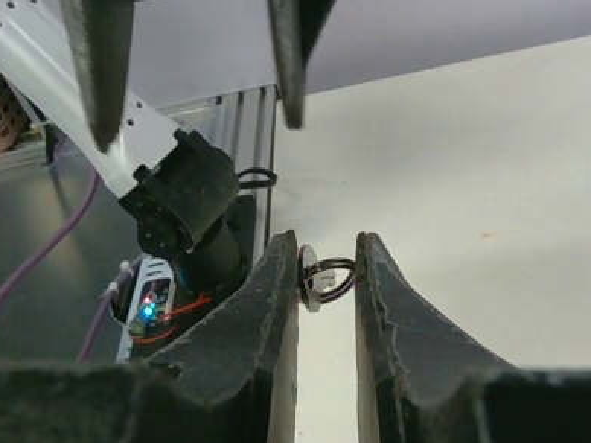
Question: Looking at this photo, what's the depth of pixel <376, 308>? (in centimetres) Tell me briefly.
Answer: The camera sees pixel <376, 308> at a depth of 9.9cm.

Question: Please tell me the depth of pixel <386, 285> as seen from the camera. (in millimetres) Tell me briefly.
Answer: Along the camera's viewing axis, pixel <386, 285> is 109mm out.

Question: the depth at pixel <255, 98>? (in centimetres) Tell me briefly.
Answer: Measured from the camera, pixel <255, 98> is 83.5cm away.

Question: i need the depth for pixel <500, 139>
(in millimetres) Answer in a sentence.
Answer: Relative to the camera, pixel <500, 139> sits at a depth of 658mm.

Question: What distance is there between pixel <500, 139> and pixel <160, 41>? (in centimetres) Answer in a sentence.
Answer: The direct distance between pixel <500, 139> and pixel <160, 41> works out to 43.1cm.

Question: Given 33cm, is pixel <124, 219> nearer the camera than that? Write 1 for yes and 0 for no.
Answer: 0

